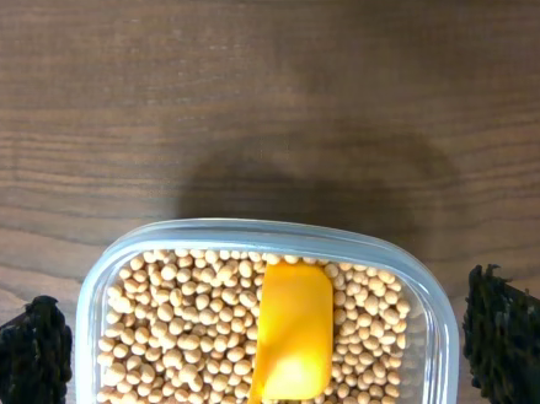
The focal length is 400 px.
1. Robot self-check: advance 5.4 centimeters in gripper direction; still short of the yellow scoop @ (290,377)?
No
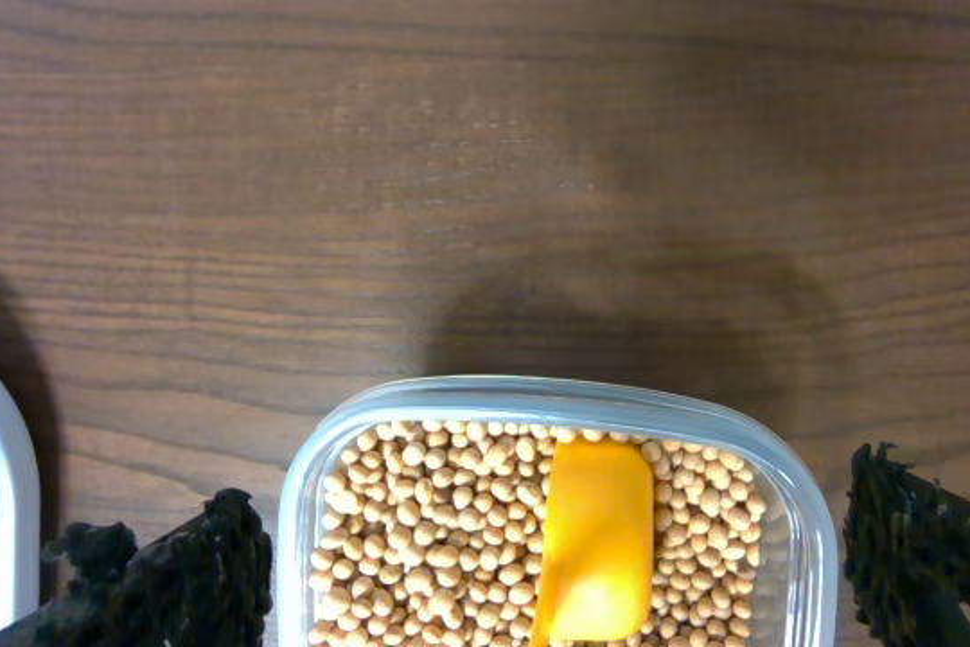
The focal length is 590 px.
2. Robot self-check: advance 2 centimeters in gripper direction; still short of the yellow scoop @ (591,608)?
Yes
